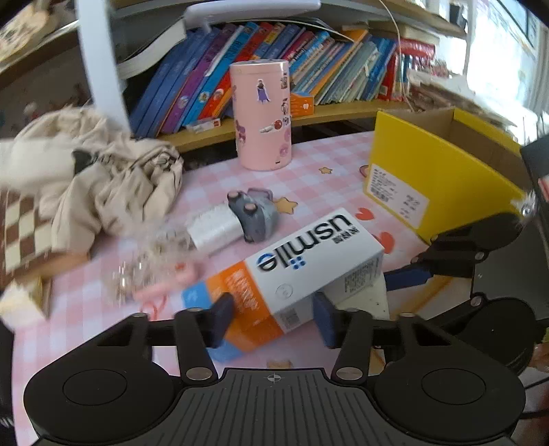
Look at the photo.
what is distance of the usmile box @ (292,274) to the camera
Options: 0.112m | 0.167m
0.167m
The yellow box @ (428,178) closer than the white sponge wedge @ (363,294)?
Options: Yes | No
No
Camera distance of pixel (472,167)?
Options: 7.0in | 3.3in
7.0in
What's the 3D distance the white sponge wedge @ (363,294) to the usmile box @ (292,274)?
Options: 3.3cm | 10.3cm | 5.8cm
5.8cm
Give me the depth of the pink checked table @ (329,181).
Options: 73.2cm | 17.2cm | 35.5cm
35.5cm
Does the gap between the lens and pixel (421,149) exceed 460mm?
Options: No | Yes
No
